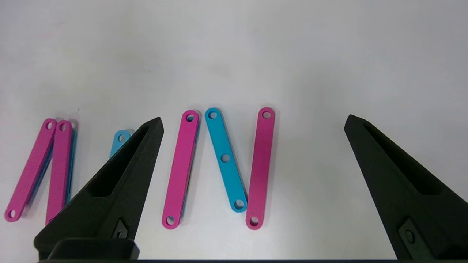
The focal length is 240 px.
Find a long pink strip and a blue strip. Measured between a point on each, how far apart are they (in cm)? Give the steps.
Long pink strip: at (62, 140), depth ≈ 28.5 cm
Blue strip: at (215, 122), depth ≈ 26.3 cm
Gap across the image ≈ 18.7 cm
Depth gap = 28.5 − 26.3 = 2.2 cm
Straight-line distance = √(gap across the image² + depth gap²) = √(18.7² + 2.2²) = 18.8 cm
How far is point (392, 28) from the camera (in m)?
0.256
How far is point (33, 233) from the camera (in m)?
0.284
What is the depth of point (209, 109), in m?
0.266
